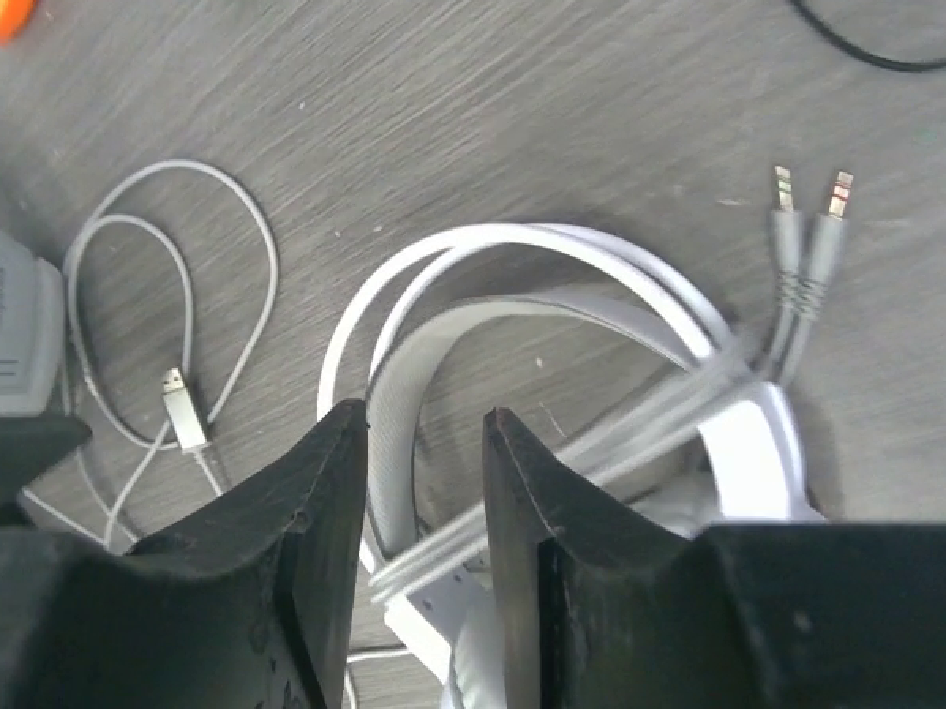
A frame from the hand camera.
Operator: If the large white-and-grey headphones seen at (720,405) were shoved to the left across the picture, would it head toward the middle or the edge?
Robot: the middle
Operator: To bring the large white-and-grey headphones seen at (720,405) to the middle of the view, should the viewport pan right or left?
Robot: right
